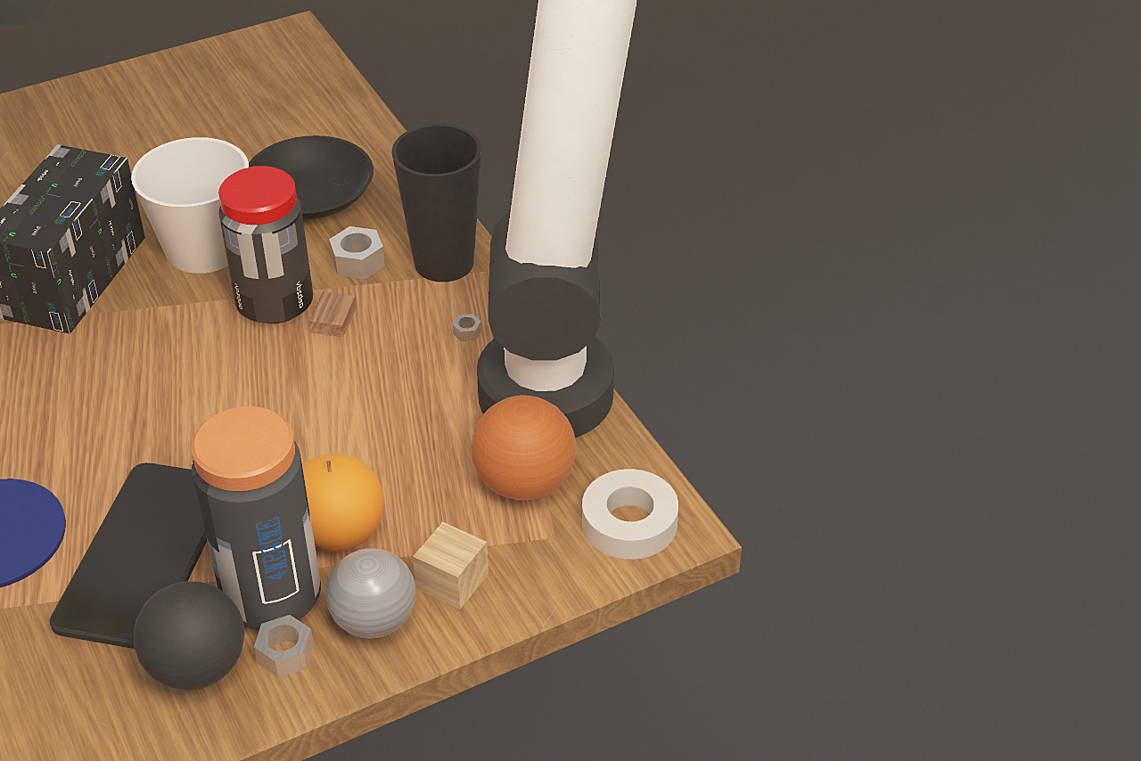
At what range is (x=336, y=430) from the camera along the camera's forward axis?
1.216m

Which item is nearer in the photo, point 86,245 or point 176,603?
point 176,603

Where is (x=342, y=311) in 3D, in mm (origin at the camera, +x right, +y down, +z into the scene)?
(-174, -53, 1289)

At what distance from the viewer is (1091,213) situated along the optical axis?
2632 millimetres

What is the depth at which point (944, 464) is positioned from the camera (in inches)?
88.22

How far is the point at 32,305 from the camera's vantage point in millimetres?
1281

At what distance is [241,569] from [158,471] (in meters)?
0.169

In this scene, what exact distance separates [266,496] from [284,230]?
0.991 ft

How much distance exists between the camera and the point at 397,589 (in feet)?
3.447

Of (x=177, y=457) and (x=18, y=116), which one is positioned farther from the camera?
(x=18, y=116)

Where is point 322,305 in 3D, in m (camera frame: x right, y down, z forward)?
(-0.190, -0.058, 1.294)

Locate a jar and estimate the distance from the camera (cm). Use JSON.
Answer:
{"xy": [265, 244], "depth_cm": 124.0}

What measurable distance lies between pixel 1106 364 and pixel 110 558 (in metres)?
1.654

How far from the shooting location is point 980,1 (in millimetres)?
3088

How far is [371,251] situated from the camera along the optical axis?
133.2 cm

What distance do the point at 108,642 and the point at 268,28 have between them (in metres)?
0.733

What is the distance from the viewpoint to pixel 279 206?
122.7 cm

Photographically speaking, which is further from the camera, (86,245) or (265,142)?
(265,142)

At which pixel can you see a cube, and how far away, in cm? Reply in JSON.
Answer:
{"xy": [450, 565], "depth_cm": 108.0}
